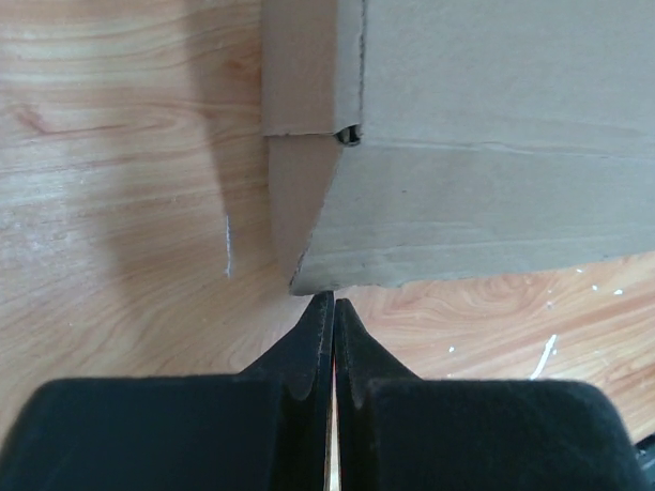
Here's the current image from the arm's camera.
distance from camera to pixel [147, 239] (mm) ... 136
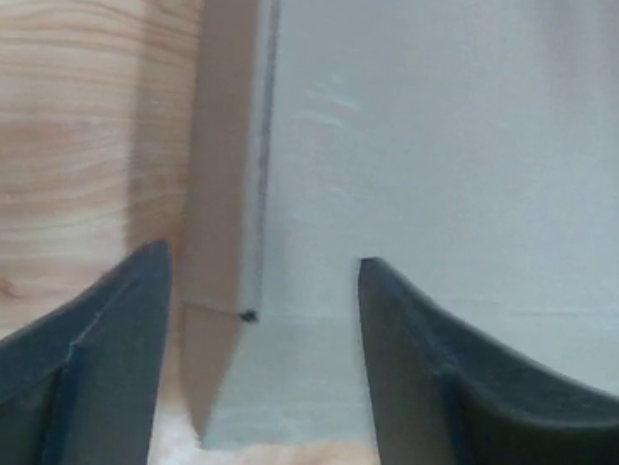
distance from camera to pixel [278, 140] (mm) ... 219
